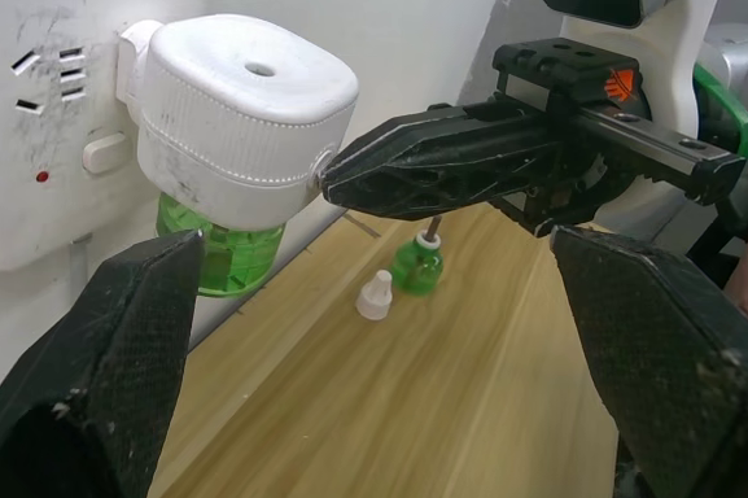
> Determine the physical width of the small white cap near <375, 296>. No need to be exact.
I'd say 1 in.
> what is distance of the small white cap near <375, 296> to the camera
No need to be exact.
Approximately 16 in.
